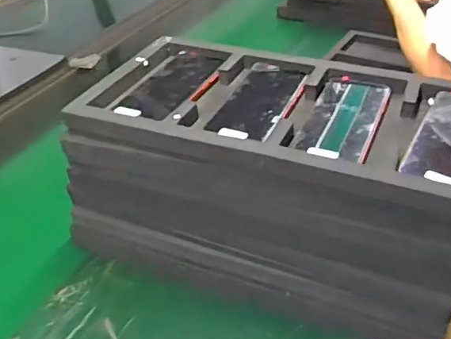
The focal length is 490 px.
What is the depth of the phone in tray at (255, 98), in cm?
58.0
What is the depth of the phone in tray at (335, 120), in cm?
55.5
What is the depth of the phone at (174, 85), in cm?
61.1
